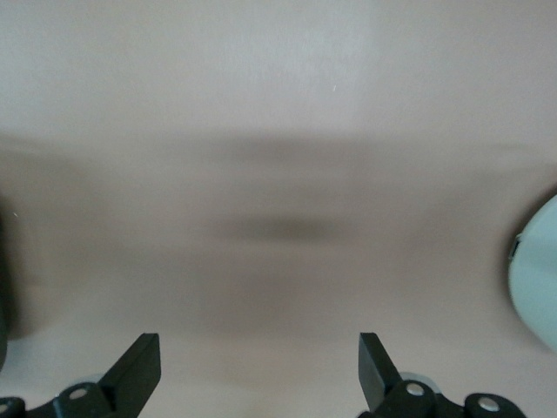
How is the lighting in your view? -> The light is soft and fairly dim, with blurry shadows across the middle of the surface.
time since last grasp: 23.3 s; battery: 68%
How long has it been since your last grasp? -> 23.3 s
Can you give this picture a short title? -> Open gripper over a pale surface
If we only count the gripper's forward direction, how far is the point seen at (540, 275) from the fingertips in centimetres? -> approx. 19.4cm
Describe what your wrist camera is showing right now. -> The view is mostly a plain, pale grey-beige surface with soft shadows across it. Two black gripper fingers with round metal fasteners reach in from the bottom edge. A pale teal rounded object is cut off by the right edge, and part of something dark shows at the left edge.
